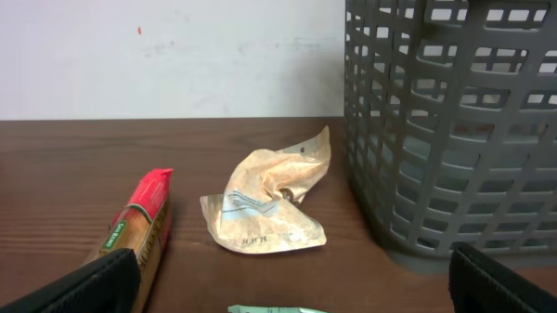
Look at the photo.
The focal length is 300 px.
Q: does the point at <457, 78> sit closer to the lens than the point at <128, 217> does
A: Yes
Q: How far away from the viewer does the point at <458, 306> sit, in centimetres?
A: Looks like 7cm.
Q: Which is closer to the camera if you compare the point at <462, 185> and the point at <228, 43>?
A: The point at <462, 185>, I think.
